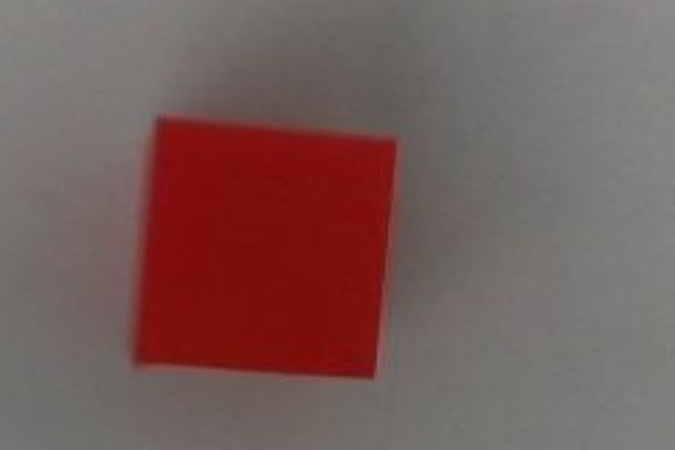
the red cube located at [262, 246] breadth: 2 in
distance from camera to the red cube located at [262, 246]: 10 in
